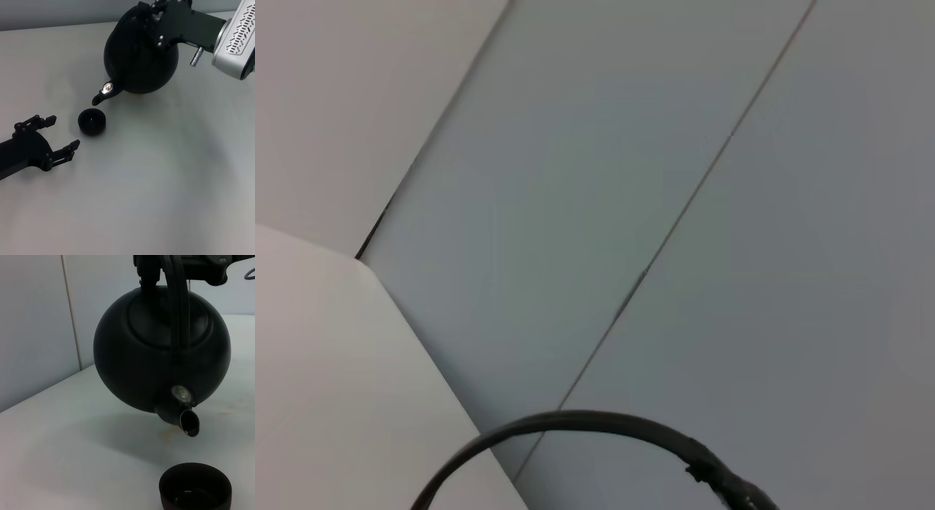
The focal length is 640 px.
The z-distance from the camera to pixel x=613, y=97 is 60.1 centimeters.
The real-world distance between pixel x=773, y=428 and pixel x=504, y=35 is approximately 54.7 centimeters.
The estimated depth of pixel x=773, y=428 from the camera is 40.9 centimeters.
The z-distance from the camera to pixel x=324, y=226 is 76.7 centimeters.
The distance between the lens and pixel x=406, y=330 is 68.6 centimeters.
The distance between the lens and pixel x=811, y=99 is 46.1 centimeters.
